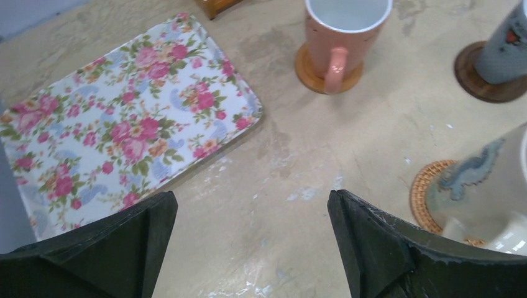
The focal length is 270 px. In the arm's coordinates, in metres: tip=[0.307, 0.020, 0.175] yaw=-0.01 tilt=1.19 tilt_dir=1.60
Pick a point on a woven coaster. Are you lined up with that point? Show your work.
Woven coaster: pixel (432, 169)
Spot straight below the gripper: (272, 224)
Offset right in the image ≈ 0.183 m
Offset up in the image ≈ 0.059 m
Image right, in the arm's axes = (cos(yaw), sin(yaw)) = (cos(-0.01), sin(-0.01)) = (1.000, -0.010)
Image up, in the arm's axes = (-sin(yaw), cos(yaw)) = (0.010, 1.000)
Move = offset right · image right + offset up · image up = 0.183 · (1.000, -0.010) + 0.059 · (0.010, 1.000) = (0.184, 0.057) m
New position = tip + move = (0.307, 0.020) + (0.184, 0.057) = (0.491, 0.077) m
Length of the move = √(0.184² + 0.057²) = 0.193 m
Lined up (within 0.02 m)? 0.193 ≥ 0.02, so no
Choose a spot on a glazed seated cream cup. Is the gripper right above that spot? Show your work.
Glazed seated cream cup: pixel (476, 192)
Spot straight below the gripper: (272, 224)
Offset right in the image ≈ 0.164 m
Offset up in the image ≈ 0.013 m
Image right, in the arm's axes = (cos(yaw), sin(yaw)) = (cos(-0.01), sin(-0.01)) = (1.000, -0.010)
Image up, in the arm's axes = (-sin(yaw), cos(yaw)) = (0.010, 1.000)
Move = offset right · image right + offset up · image up = 0.164 · (1.000, -0.010) + 0.013 · (0.010, 1.000) = (0.164, 0.011) m
New position = tip + move = (0.307, 0.020) + (0.164, 0.011) = (0.471, 0.031) m
Length of the move = √(0.164² + 0.011²) = 0.164 m
Lined up (within 0.02 m)? 0.164 ≥ 0.02, so no
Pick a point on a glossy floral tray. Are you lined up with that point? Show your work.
Glossy floral tray: pixel (115, 128)
Spot straight below the gripper: (272, 224)
Offset right in the image ≈ -0.202 m
Offset up in the image ≈ 0.119 m
Image right, in the arm's axes = (cos(yaw), sin(yaw)) = (cos(-0.01), sin(-0.01)) = (1.000, -0.010)
Image up, in the arm's axes = (-sin(yaw), cos(yaw)) = (0.010, 1.000)
Move = offset right · image right + offset up · image up = -0.202 · (1.000, -0.010) + 0.119 · (0.010, 1.000) = (-0.201, 0.121) m
New position = tip + move = (0.307, 0.020) + (-0.201, 0.121) = (0.106, 0.141) m
Length of the move = √((-0.201)² + 0.121²) = 0.235 m
Lined up (within 0.02 m)? 0.235 ≥ 0.02, so no
